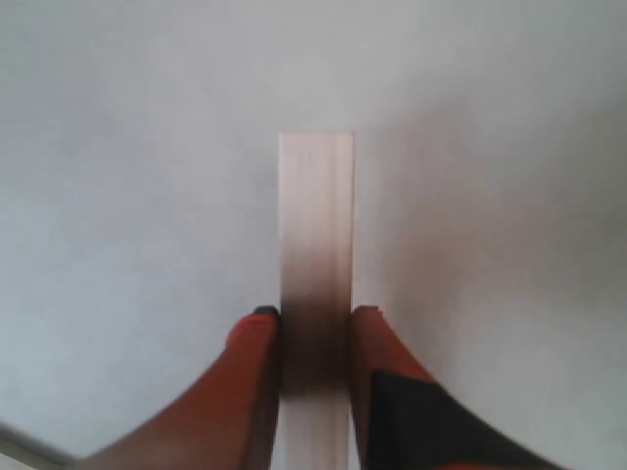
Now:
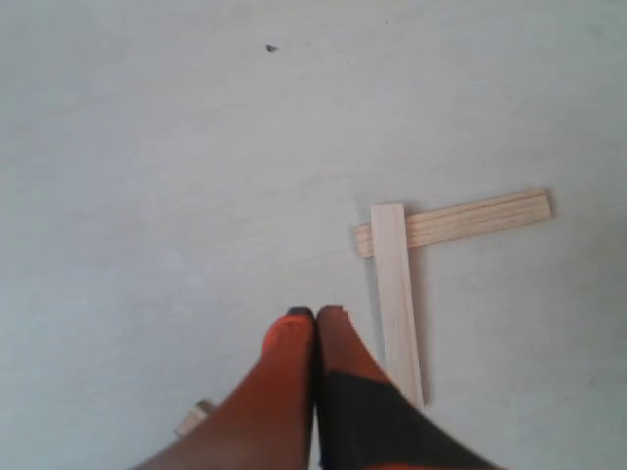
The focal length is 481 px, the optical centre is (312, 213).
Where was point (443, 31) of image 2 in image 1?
out of view
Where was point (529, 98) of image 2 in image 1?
out of view
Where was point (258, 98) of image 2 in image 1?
out of view
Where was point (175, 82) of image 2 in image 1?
out of view
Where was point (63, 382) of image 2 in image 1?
out of view
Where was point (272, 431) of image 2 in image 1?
on the gripper
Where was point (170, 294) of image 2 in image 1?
out of view
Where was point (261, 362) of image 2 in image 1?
on the gripper
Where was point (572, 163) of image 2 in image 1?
out of view
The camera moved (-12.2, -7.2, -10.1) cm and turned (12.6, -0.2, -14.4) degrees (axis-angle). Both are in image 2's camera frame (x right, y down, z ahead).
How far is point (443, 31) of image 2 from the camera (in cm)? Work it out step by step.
Same point in image 1: out of view, so can't triangulate
Depth by eye ≈ 29.5 cm
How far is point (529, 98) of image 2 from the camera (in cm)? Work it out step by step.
Same point in image 1: out of view, so can't triangulate
Depth by eye ≈ 29.1 cm
